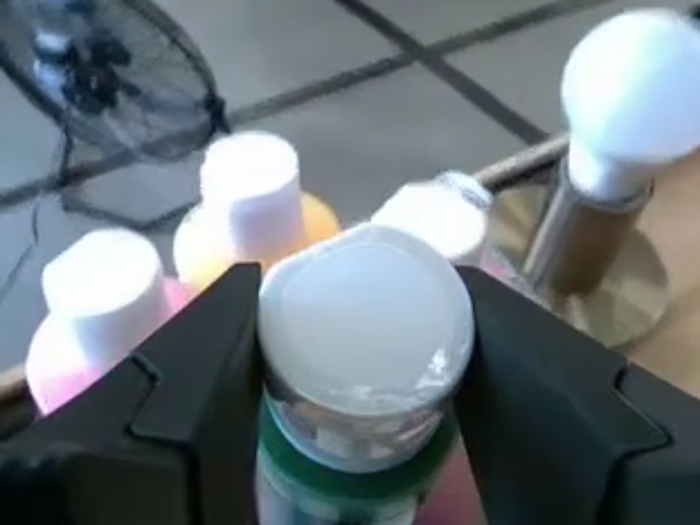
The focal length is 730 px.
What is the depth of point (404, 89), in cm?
207.7
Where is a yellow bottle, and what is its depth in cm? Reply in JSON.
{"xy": [253, 221], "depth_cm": 19.2}
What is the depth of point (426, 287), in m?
0.091
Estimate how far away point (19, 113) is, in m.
2.082
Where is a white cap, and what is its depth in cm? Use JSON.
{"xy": [248, 165], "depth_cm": 19.5}
